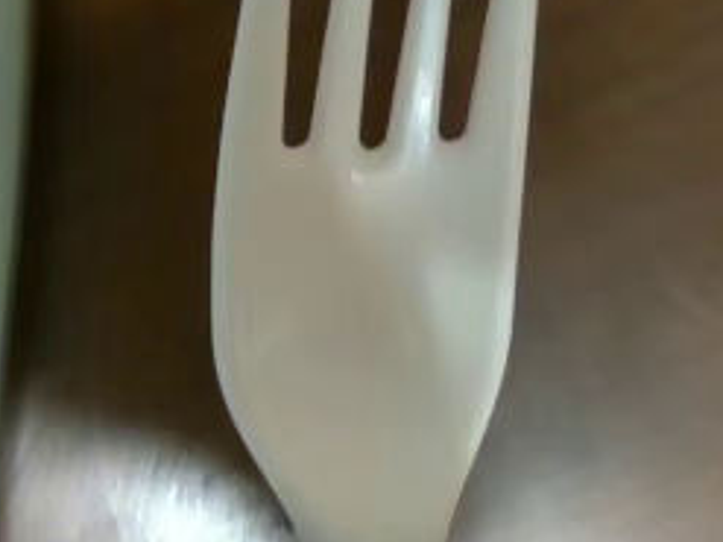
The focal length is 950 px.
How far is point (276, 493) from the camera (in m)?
0.102
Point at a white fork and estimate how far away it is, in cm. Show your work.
Location: (364, 235)
Opposite edges: (216, 303), (507, 327)
Size in the image = sqrt((507 - 216)^2 + (327 - 303)^2) = 292 px
Physical size: about 2.8 cm
Distance from the camera = focal length * physical size / size in the image = 950 * 2.8 / 292 = 9.1 cm
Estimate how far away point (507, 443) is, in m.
0.101
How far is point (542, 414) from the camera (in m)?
0.100
